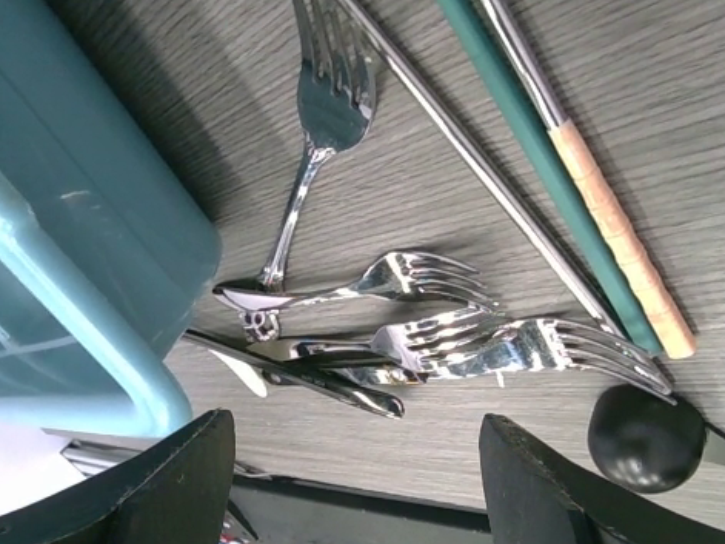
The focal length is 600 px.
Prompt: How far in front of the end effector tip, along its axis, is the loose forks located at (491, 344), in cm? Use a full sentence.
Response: Along the gripper's pointing direction, the loose forks located at (491, 344) lies ahead of the fingertips by 6.1 cm.

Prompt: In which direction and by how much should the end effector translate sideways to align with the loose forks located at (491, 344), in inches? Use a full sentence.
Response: The lateral shift required before the jaws line up with the loose forks located at (491, 344) is 1.9 in right.

